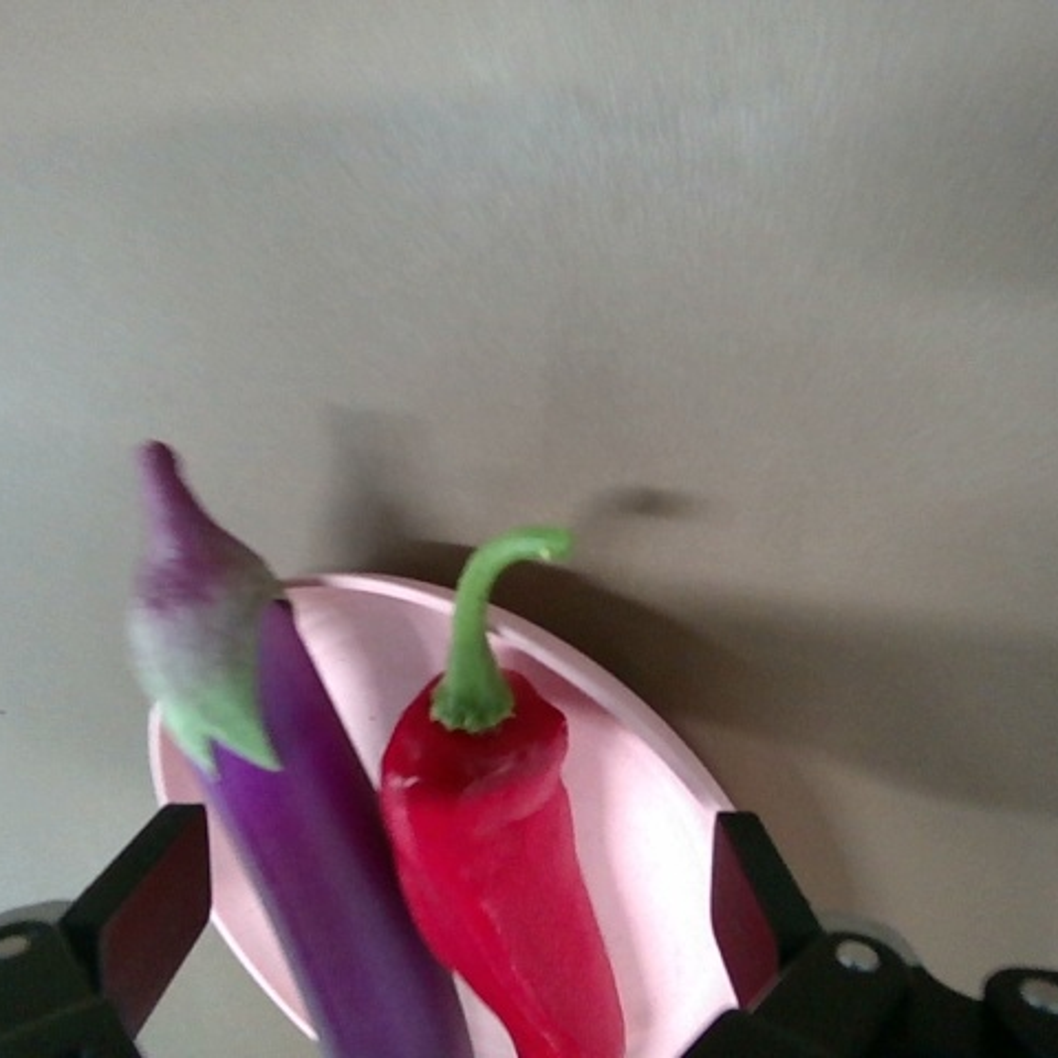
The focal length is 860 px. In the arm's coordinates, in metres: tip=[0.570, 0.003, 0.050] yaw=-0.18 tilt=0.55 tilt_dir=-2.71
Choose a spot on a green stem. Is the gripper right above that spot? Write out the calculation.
Green stem: pixel (472, 699)
Spot straight below the gripper: (495, 817)
Offset right in the picture ≈ -0.006 m
Offset up in the picture ≈ 0.024 m
Picture right, in the arm's axes = (cos(yaw), sin(yaw)) = (cos(-0.18), sin(-0.18)) = (0.984, -0.179)
Picture up, in the arm's axes = (-sin(yaw), cos(yaw)) = (0.179, 0.984)
Move = offset right × picture right + offset up × picture up = -0.006 × (0.984, -0.179) + 0.024 × (0.179, 0.984) = (-0.002, 0.025) m
Goal = tip + move = (0.570, 0.003) + (-0.002, 0.025) = (0.568, 0.028) m
Distance to move = √((-0.002)² + 0.025²) = 0.025 m
Lined up (within 0.02 m)? 0.025 ≥ 0.02, so no
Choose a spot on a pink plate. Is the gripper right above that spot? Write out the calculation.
Pink plate: pixel (644, 794)
Spot straight below the gripper: (495, 817)
Offset right in the picture ≈ 0.020 m
Offset up in the picture ≈ -0.016 m (measured in the arm's xy plane; from this camera angle, the point appears above the landing spot)
Picture right, in the arm's axes = (cos(yaw), sin(yaw)) = (cos(-0.18), sin(-0.18)) = (0.984, -0.179)
Picture up, in the arm's axes = (-sin(yaw), cos(yaw)) = (0.179, 0.984)
Move = offset right × picture right + offset up × picture up = 0.020 × (0.984, -0.179) + (-0.016) × (0.179, 0.984) = (0.017, -0.019) m
Goal = tip + move = (0.570, 0.003) + (0.017, -0.019) = (0.587, -0.016) m
Distance to move = √(0.017² + (-0.019)²) = 0.025 m
Lined up (within 0.02 m)? 0.025 ≥ 0.02, so no
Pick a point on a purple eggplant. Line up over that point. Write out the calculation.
Purple eggplant: pixel (228, 673)
Spot straight below the gripper: (495, 817)
Offset right in the picture ≈ -0.054 m
Offset up in the picture ≈ 0.028 m
Picture right, in the arm's axes = (cos(yaw), sin(yaw)) = (cos(-0.18), sin(-0.18)) = (0.984, -0.179)
Picture up, in the arm's axes = (-sin(yaw), cos(yaw)) = (0.179, 0.984)
Move = offset right × picture right + offset up × picture up = -0.054 × (0.984, -0.179) + 0.028 × (0.179, 0.984) = (-0.048, 0.037) m
Goal = tip + move = (0.570, 0.003) + (-0.048, 0.037) = (0.522, 0.040) m
Distance to move = √((-0.048)² + 0.037²) = 0.061 m
Lined up before moving (within 0.02 m)? 0.061 ≥ 0.02, so no
